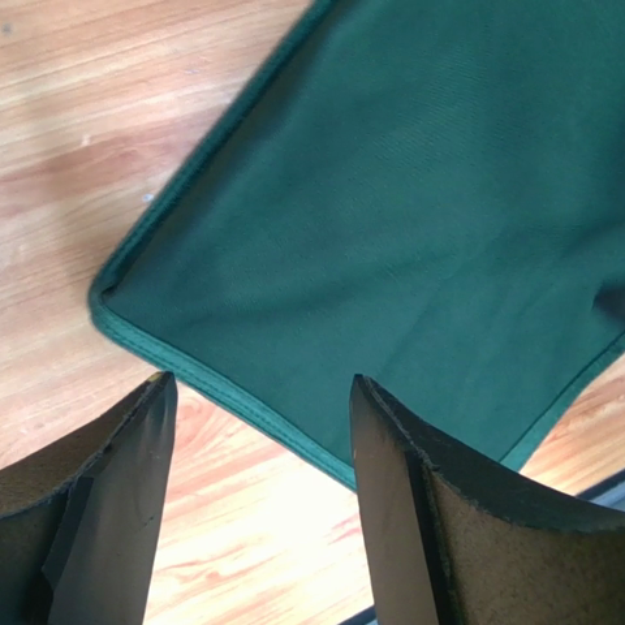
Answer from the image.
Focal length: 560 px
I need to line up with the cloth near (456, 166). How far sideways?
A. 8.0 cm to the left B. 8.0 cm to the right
B. 8.0 cm to the right
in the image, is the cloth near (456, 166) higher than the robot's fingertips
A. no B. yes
B. yes
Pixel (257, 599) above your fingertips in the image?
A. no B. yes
A. no
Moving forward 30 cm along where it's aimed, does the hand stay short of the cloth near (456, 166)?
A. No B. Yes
A. No
